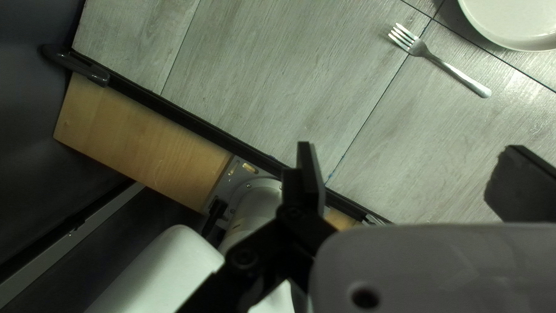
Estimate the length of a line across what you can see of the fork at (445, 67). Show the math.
Physical span: about 17.7 cm
Endpoints: (392, 30), (487, 97)
Apparent span = sqrt((487 - 392)^2 + (97 - 30)^2) = 116 px
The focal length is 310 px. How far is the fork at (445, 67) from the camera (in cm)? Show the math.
Depth = focal length * physical span / apparent span = 310 * 17.7 / 116 = 47.3 cm
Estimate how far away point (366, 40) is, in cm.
46.0
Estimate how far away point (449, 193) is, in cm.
51.5
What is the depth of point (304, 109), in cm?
49.6
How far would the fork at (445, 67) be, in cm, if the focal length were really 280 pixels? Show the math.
Depth = focal length * physical span / apparent span = 280 * 17.7 / 116 = 42.7 cm
